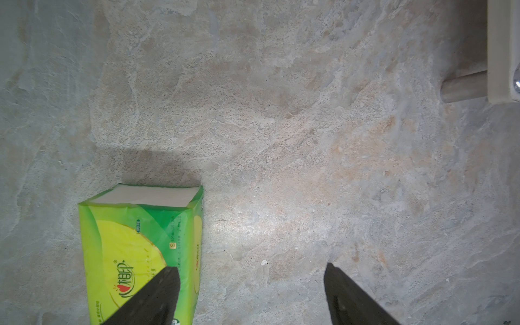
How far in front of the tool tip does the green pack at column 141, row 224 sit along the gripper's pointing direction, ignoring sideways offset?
Close to 0.058 meters.
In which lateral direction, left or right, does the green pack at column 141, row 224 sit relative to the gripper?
I'd say left.
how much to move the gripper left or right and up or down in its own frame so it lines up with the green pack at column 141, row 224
Go 0.095 meters to the left and 0.020 meters down.
